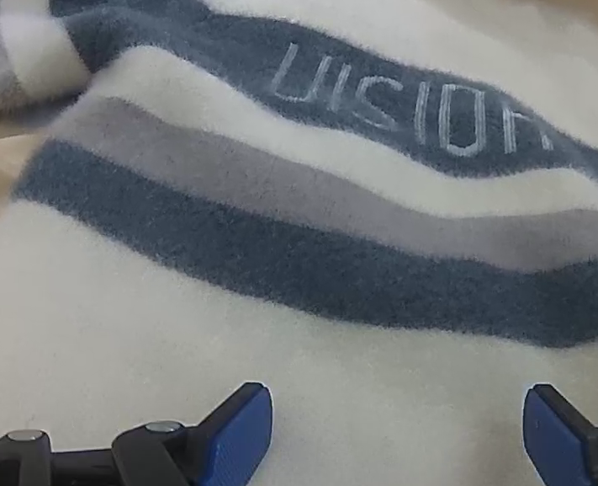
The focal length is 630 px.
What is the distance between the camera and the point at (160,246) (cm)? 20.0
How far apart, point to point, are the point at (484,467) and the cream sweater seen at (366,77) (cm)? 20.3
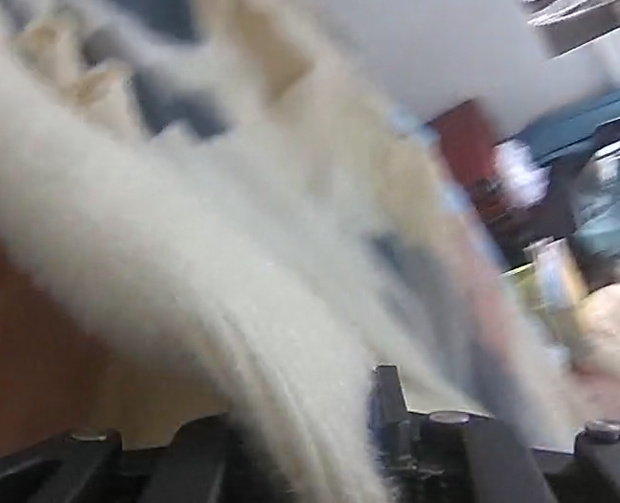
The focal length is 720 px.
What is the distance between the camera and the point at (443,364) (cm)? 78.6
How far apart, point to point, are the point at (577,374) and the point at (545,110) (cm)? 109.0
